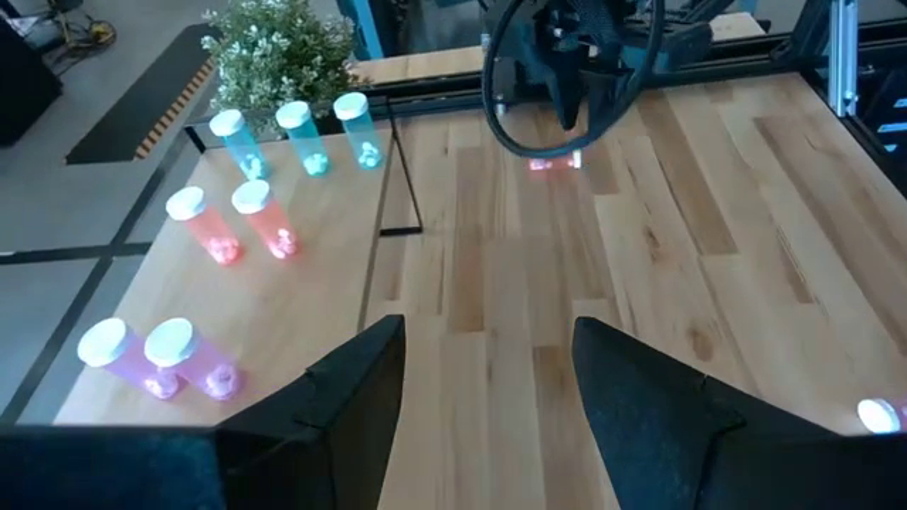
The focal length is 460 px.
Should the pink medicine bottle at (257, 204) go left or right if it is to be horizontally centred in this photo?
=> right
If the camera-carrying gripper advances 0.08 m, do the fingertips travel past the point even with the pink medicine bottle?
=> no
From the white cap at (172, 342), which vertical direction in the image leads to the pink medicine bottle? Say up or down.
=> up
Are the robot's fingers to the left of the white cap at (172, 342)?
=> no
